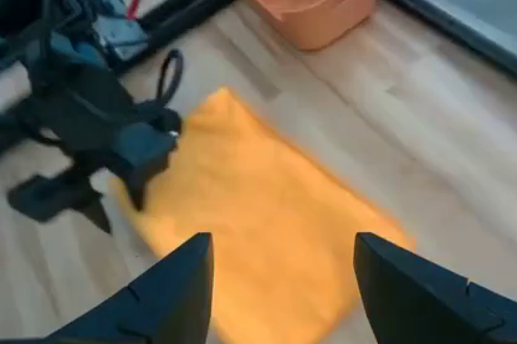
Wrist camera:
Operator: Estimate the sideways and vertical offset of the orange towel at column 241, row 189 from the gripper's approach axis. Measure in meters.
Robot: It's 0.026 meters left and 0.111 meters down in the gripper's frame.
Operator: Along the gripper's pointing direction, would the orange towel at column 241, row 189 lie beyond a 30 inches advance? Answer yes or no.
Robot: no
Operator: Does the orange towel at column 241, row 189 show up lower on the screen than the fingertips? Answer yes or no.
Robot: No.
